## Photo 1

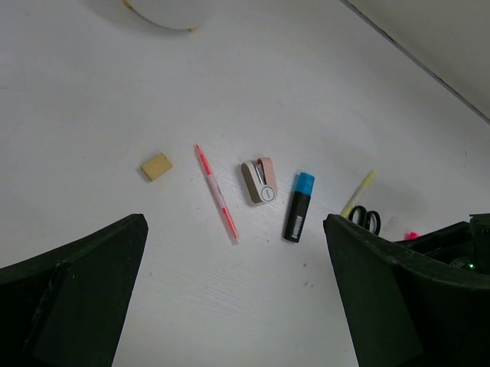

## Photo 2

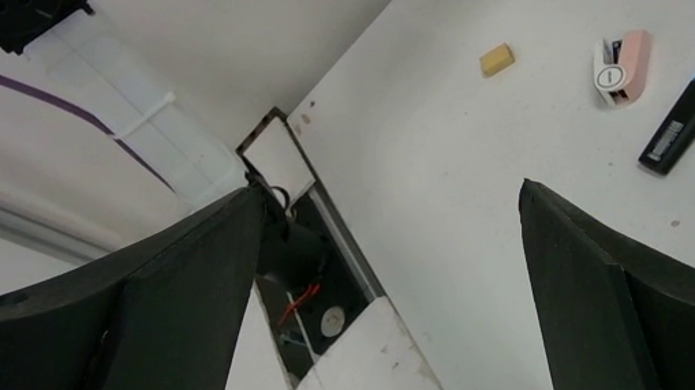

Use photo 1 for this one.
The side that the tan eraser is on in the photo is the left.
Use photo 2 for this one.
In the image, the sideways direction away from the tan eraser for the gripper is left.
